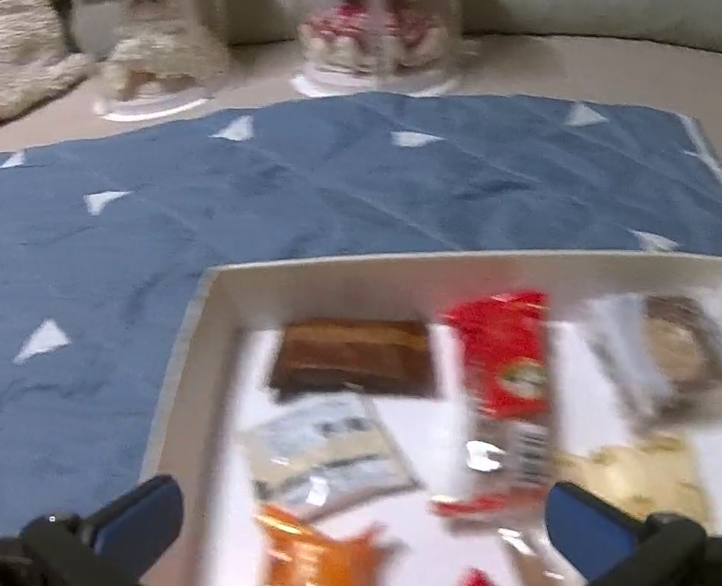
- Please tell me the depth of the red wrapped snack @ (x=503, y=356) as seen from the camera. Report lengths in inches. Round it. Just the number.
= 11
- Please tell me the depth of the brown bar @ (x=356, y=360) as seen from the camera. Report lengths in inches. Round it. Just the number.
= 12
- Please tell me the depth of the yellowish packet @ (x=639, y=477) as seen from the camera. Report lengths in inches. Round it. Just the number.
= 9
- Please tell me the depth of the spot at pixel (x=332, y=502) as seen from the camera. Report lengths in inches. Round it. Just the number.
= 10
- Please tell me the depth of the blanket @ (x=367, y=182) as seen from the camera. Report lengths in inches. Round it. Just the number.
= 17
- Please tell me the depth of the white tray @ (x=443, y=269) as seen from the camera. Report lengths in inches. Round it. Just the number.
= 12
